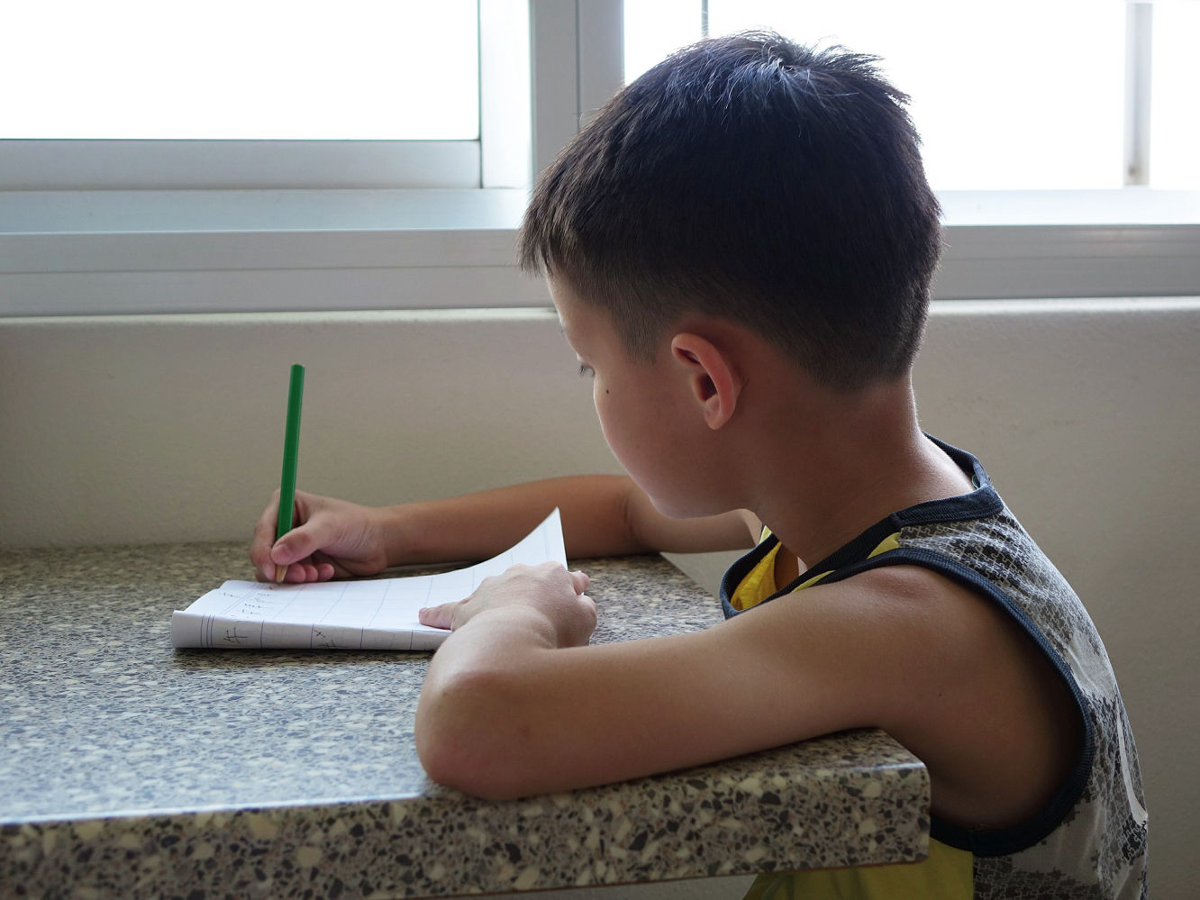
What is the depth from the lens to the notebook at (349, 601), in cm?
69.5
